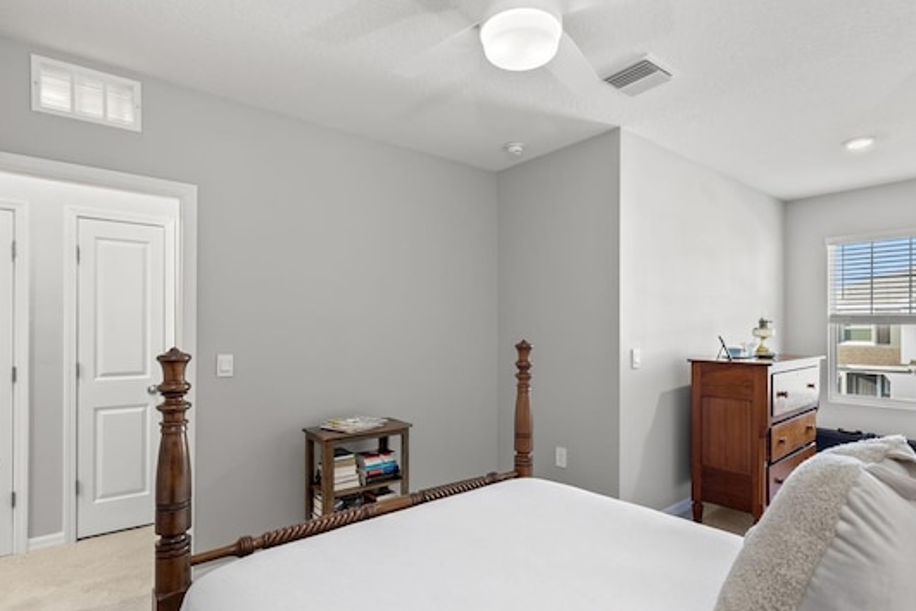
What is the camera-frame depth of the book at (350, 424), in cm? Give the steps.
Opposite edges: (319, 427), (388, 419)
True size across the view ≈ 40.8 cm
Size in pixels = sqrt((388 - 319)^2 + (427 - 419)^2) = 69 px
Focal length ≈ 520 px
Depth = focal length * true size / size in pixels = 520 * 40.8 / 69 = 307.5 cm
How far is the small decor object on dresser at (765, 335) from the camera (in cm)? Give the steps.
Opposite edges: (763, 317), (763, 358)
True size across the view ≈ 28.0 cm
Size in pixels = 358 - 317 = 41 px
Depth = focal length * true size / size in pixels = 520 * 28.0 / 41 = 355.1 cm
